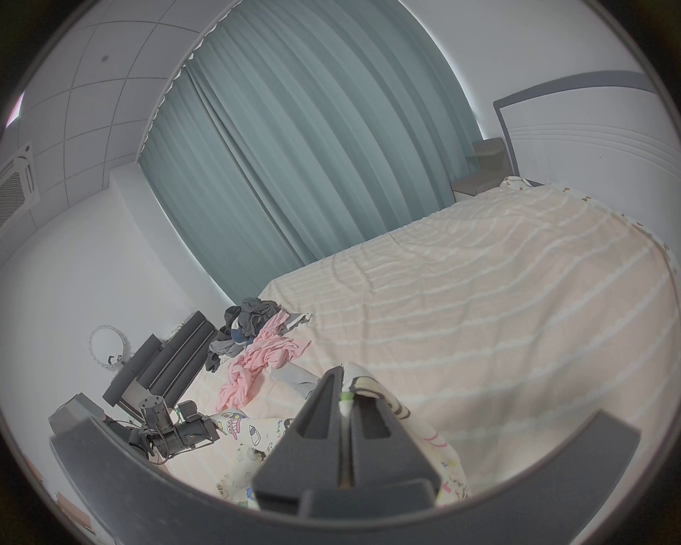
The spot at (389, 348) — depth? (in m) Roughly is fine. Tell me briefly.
Somewhere near 0.4 m.

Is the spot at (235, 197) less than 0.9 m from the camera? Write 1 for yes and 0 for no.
0

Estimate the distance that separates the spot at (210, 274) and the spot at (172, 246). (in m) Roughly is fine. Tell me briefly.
They're about 0.7 m apart.

